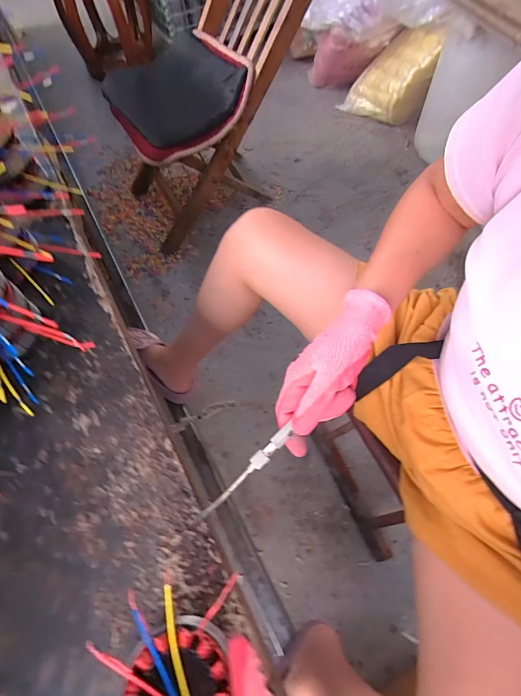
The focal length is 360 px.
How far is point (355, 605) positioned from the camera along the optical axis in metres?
0.775

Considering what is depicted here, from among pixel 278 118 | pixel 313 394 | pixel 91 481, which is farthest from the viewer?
pixel 278 118

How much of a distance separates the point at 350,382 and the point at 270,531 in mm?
662

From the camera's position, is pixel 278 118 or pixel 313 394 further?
pixel 278 118

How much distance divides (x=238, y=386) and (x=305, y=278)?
1.770 ft

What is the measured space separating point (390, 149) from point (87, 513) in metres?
1.427

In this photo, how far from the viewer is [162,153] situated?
2.740 feet

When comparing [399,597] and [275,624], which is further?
[399,597]

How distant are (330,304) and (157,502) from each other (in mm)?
335

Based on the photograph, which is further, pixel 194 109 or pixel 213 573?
pixel 194 109

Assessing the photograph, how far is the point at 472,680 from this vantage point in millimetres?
314

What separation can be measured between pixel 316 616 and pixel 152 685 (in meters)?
0.625

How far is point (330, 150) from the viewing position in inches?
51.79

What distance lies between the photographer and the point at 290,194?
124.6 cm

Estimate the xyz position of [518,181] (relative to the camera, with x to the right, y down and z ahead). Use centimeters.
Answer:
(16.6, -10.7, 22.9)

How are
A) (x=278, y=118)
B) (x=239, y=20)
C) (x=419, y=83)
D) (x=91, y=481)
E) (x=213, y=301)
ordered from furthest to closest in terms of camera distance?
1. (x=278, y=118)
2. (x=419, y=83)
3. (x=239, y=20)
4. (x=213, y=301)
5. (x=91, y=481)

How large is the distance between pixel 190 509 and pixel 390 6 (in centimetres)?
148.1

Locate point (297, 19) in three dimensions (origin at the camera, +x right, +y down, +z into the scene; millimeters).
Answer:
(81, -728, 788)

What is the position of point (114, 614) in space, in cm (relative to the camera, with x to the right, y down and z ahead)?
(-13.4, 24.3, 32.5)

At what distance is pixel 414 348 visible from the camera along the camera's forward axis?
42.0 cm

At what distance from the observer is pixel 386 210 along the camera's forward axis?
47.14 inches

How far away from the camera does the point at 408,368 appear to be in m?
0.433

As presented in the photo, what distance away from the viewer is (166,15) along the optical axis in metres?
1.307
